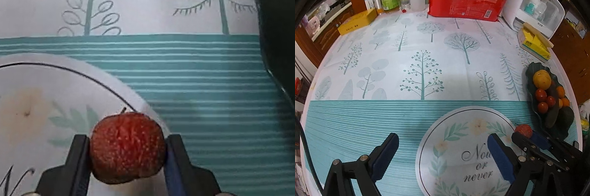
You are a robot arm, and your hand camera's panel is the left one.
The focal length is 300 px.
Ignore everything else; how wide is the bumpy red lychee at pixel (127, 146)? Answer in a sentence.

The bumpy red lychee at pixel (127, 146) has a width of 2.8 cm.

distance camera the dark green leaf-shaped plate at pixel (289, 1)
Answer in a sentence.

The dark green leaf-shaped plate at pixel (289, 1) has a depth from the camera of 14.5 cm.

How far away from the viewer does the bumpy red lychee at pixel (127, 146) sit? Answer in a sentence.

Measured from the camera, the bumpy red lychee at pixel (127, 146) is 10.5 cm away.

